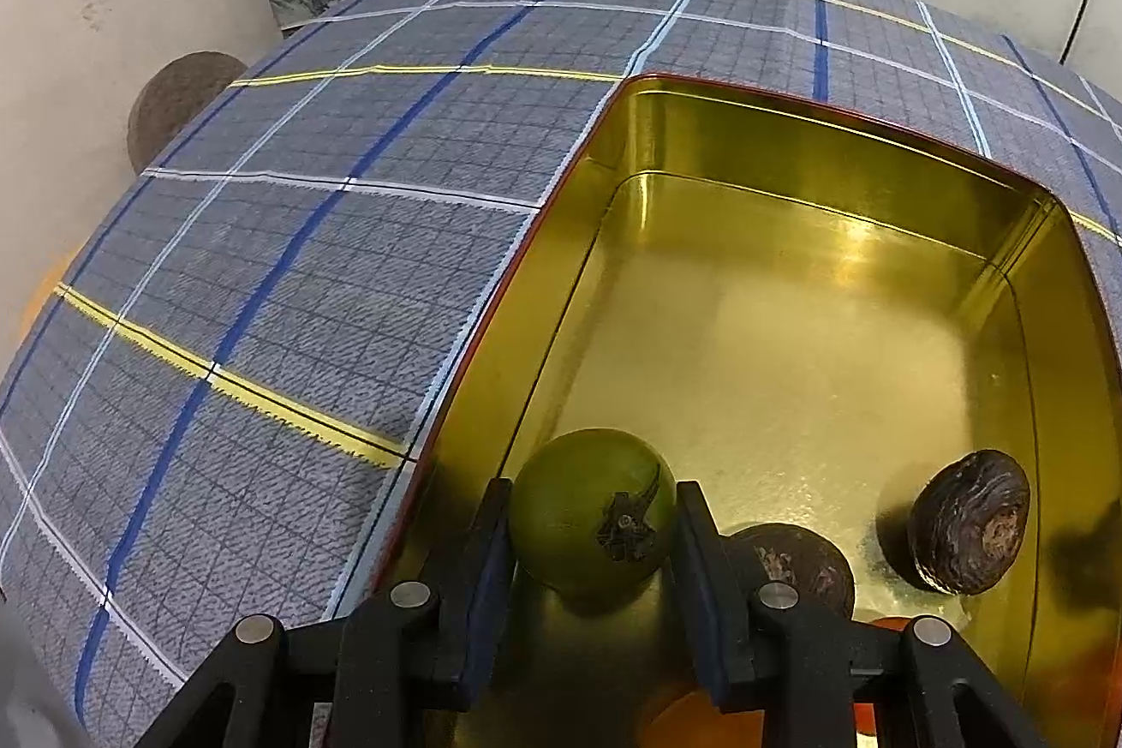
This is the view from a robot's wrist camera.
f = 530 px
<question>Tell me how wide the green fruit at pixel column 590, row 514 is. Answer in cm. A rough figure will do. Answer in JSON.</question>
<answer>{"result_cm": 3}</answer>
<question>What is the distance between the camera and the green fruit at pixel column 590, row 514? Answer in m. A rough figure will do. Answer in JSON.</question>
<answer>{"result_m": 0.10}</answer>
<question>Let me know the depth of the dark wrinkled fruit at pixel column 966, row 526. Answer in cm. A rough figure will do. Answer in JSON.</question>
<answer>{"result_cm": 10}</answer>
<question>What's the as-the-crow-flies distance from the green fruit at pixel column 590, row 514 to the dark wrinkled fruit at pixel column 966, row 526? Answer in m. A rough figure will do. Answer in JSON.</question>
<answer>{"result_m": 0.09}</answer>
